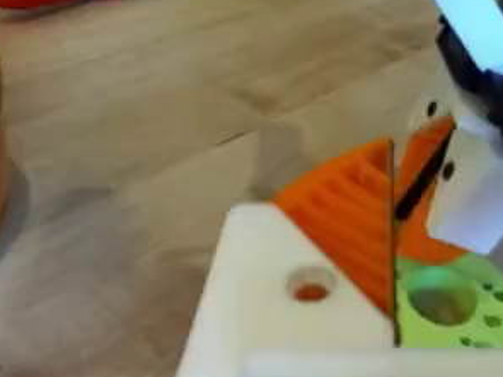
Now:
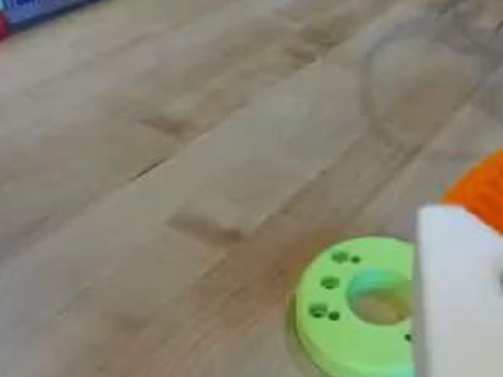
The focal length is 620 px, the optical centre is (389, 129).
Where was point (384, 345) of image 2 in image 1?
[439, 342]
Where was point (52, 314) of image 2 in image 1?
[131, 256]
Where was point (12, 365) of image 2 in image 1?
[92, 296]
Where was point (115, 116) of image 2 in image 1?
[208, 84]
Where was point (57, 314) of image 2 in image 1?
[136, 257]
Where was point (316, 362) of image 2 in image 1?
hidden
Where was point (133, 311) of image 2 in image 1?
[205, 266]
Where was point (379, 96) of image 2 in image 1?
hidden
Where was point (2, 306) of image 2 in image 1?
[89, 240]
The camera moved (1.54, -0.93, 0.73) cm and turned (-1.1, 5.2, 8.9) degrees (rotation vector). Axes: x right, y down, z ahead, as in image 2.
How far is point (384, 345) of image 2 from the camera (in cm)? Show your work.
In image 1: (439, 342)
Lens distortion: small
With the camera's turn undone = (439, 342) rotated by (1.1, -5.2, -8.9) degrees = (414, 322)
Disparity in x = 414 − 384 = 30 px
Pixels from centre = 414 − 389 = 25 px
Depth = (focal length × move right − pixels from centre × move ahead) ÷ disparity = (620 × 1.54 − 25 × 0.73) ÷ 30 = (954.8 − 18.25) ÷ 30 = 936.55 ÷ 30 = 31.2 cm
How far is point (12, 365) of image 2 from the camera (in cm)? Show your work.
In image 1: (92, 296)
Lens distortion: small
With the camera's turn undone = (92, 296) rotated by (1.1, -5.2, -8.9) degrees = (52, 341)
Disparity in x = 52 − 12 = 40 px
Pixels from centre = 52 − 389 = -337 px
Depth = (focal length × move right − pixels from centre × move ahead) ÷ disparity = (620 × 1.54 − (-337) × 0.73) ÷ 40 = (954.8 − (-246.01)) ÷ 40 = 1200.81 ÷ 40 = 30.0 cm
